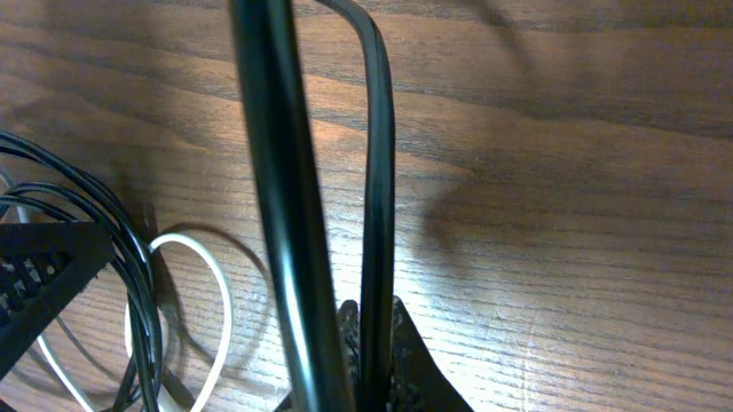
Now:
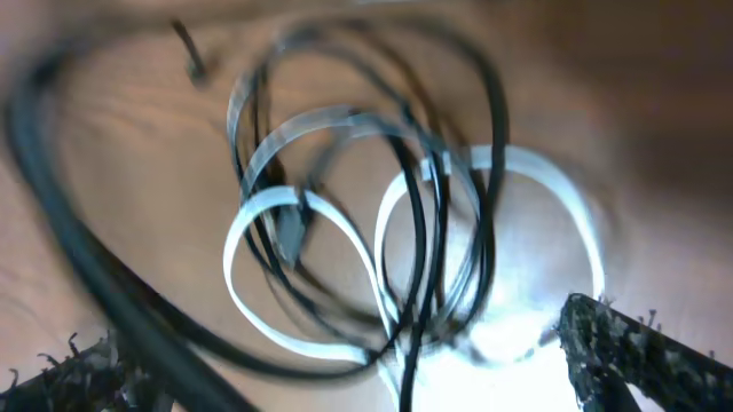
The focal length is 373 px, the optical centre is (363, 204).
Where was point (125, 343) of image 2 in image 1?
on the gripper
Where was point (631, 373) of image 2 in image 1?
on the gripper
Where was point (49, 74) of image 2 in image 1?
out of view
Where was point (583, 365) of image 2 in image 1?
on the gripper
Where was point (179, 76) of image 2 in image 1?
out of view
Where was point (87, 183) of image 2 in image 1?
out of view
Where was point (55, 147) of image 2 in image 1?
out of view
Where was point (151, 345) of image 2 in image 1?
on the gripper
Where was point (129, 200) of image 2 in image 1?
out of view
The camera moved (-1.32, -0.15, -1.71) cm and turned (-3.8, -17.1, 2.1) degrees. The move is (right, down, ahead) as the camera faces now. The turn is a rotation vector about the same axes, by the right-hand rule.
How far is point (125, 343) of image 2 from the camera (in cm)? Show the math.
Same point in image 1: it moves with the camera, so can't triangulate
Depth ≈ 7.3 cm
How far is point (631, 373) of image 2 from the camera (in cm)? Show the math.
Same point in image 1: it moves with the camera, so can't triangulate
Depth ≈ 7.0 cm
